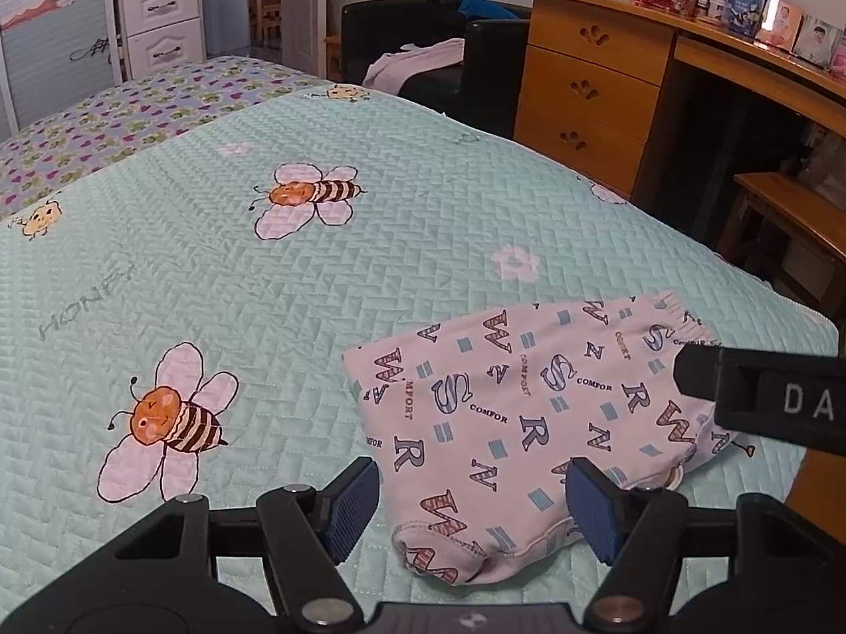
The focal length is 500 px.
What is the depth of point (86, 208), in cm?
49.8
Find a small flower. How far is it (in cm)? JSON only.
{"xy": [514, 263], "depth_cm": 44.9}
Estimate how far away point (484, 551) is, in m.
0.235
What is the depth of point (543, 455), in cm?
28.3
